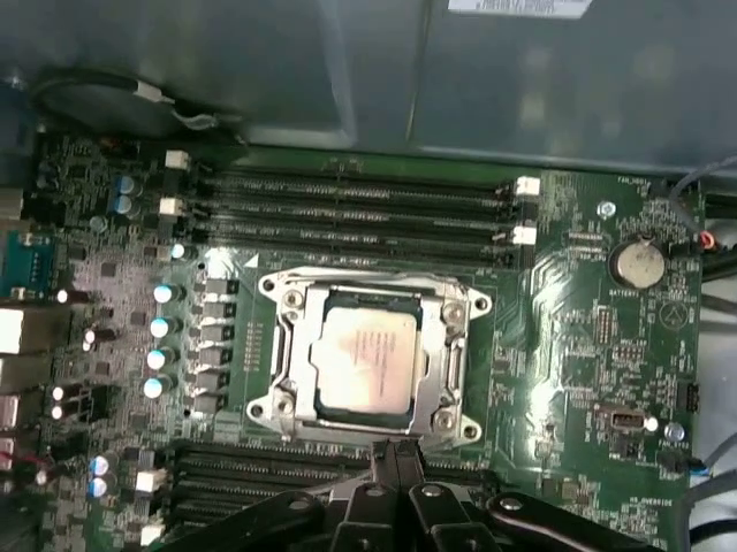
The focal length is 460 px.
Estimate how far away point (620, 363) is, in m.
0.198
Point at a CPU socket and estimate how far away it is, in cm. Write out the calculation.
Pixel: (370, 351)
Edges: (273, 349), (465, 365)
Size in pixels = √((465 − 273)² + (365 − 349)²) = 193 px
Physical size ≈ 8.3 cm
Depth = focal length × physical size ÷ size in pixels = 460 × 8.3 ÷ 193 = 19.8 cm
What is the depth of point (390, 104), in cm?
15.8
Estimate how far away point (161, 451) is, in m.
0.186
